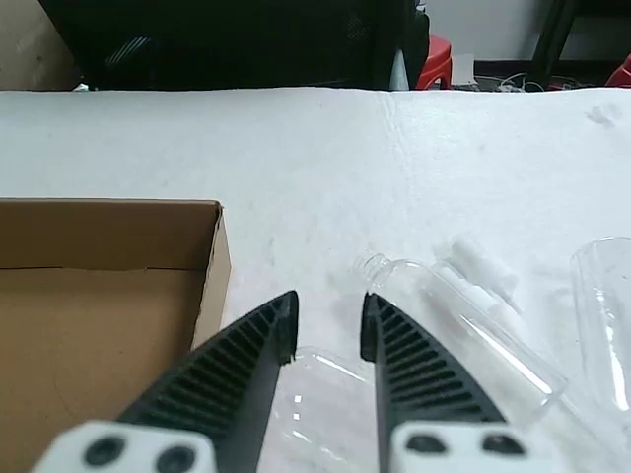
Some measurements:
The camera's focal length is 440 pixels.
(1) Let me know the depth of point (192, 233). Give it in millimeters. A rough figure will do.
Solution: around 241 millimetres
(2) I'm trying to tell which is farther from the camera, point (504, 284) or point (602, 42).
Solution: point (602, 42)
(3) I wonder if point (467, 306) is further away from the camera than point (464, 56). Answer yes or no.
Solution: no
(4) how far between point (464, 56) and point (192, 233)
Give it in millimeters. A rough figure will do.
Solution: around 2370 millimetres
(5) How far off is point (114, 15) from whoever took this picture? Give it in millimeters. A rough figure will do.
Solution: around 583 millimetres
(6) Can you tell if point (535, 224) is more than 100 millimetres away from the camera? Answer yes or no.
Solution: yes
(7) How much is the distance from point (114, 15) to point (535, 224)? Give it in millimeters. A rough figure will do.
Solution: around 577 millimetres
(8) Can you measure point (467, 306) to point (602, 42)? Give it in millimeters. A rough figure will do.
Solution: around 2328 millimetres
